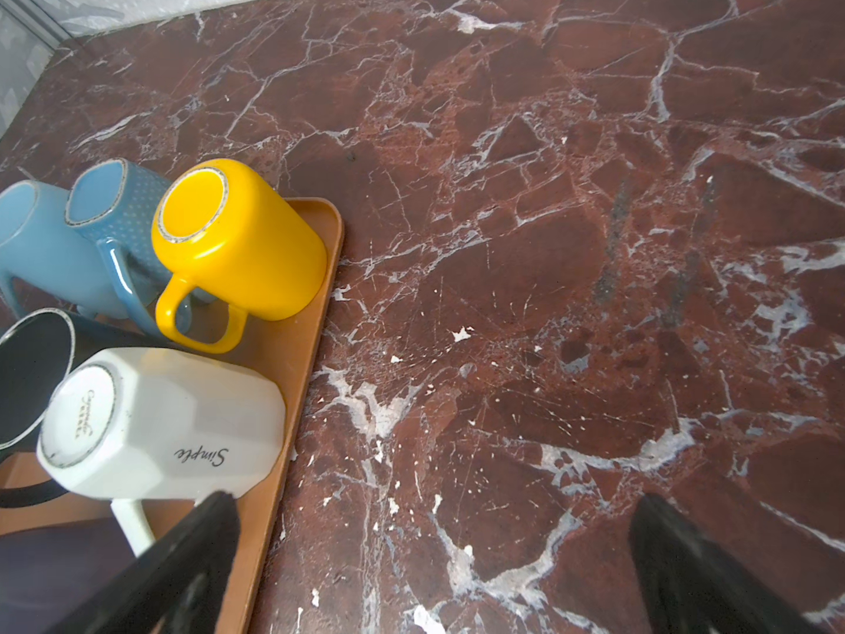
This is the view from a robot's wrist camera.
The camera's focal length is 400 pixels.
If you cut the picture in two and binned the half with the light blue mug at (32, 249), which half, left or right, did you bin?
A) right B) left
B) left
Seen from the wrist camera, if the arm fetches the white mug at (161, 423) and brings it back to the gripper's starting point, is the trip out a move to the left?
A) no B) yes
B) yes
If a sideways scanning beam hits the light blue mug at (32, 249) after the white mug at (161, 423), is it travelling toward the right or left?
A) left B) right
A) left
